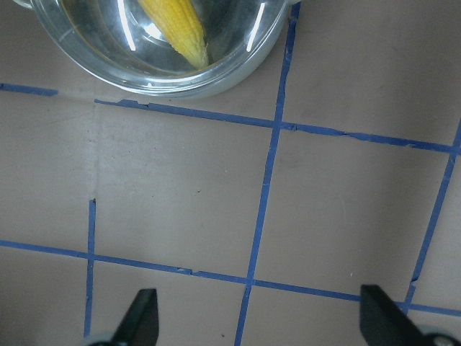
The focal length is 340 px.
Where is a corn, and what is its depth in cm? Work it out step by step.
Location: (175, 17)
Opposite edges: (166, 38), (196, 14)
Span in pixels = √((196 − 166)² + (38 − 14)²) = 38 px
True span ≈ 3.9 cm
Depth = focal length × true span / span in pixels = 340 × 3.9 / 38 = 34.9 cm
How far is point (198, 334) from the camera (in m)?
0.527
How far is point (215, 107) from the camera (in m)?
0.442
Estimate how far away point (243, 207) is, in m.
0.471
